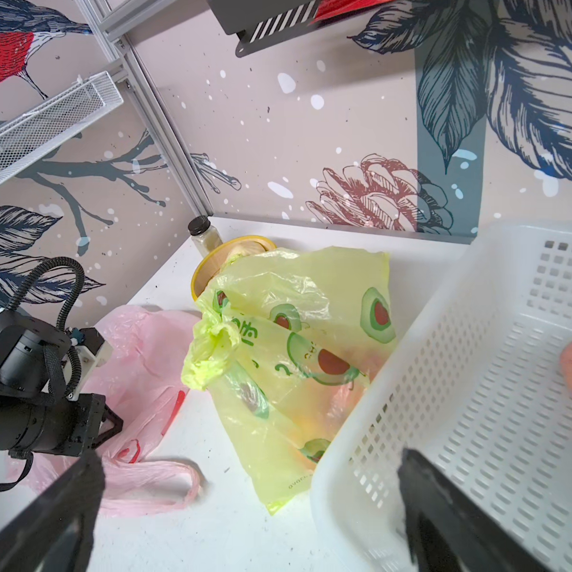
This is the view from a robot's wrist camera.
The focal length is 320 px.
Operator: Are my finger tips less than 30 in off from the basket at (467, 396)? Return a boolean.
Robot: true
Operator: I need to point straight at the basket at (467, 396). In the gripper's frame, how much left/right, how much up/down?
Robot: right by 9.0 in; down by 6.4 in
